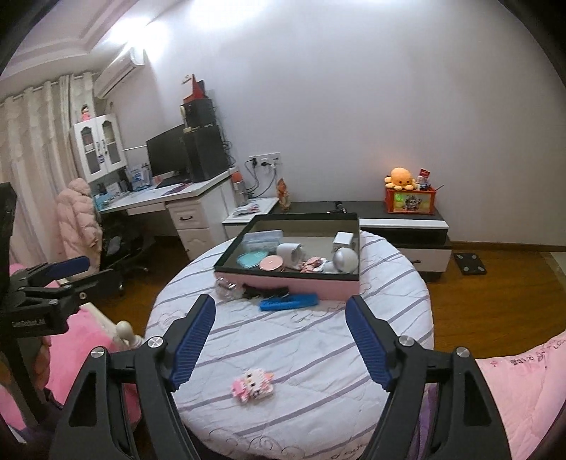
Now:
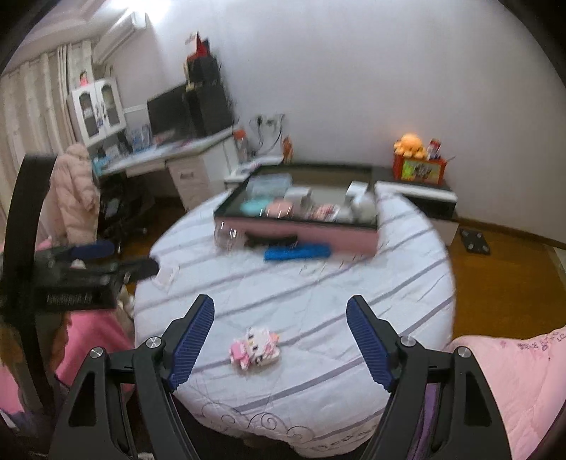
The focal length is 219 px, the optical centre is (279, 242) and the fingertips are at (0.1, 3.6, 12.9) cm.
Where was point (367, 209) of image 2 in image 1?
[349, 261]
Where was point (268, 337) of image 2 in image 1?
[264, 375]
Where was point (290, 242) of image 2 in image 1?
[282, 293]
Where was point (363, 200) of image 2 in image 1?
[346, 252]
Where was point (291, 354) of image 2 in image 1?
[283, 389]
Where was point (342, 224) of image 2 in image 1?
[327, 274]
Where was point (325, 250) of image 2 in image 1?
[312, 299]
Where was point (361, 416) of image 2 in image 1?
[344, 438]
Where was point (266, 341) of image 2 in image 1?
[262, 379]
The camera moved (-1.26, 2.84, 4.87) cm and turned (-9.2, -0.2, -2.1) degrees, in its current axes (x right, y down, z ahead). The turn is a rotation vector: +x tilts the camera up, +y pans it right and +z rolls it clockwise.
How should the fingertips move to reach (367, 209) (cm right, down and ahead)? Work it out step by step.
Same point in image 1: (349, 261)
Lens distortion: too large to triangulate
Depth by eye ~ 28.7 cm
Right of the camera ~ 12.4 cm
Down from the camera ~ -4.6 cm
From the fingertips = (right, down, depth) - fingertips = (12.4, -4.6, 28.7) - (0.1, 3.6, 12.9) = (12.3, -8.2, 15.8) cm
Would the fingertips close on that exact spot? no
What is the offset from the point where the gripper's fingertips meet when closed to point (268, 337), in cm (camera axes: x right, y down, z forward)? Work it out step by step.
Same point in image 1: (264, 375)
Lens distortion: too large to triangulate
Depth by eye ~ 21.9 cm
Right of the camera ~ -1.1 cm
Down from the camera ~ 10.1 cm
From the fingertips = (right, down, depth) - fingertips = (-1.1, 10.1, 21.9) - (0.1, 3.6, 12.9) = (-1.2, 6.5, 9.0) cm
Would the fingertips close on that exact spot? no
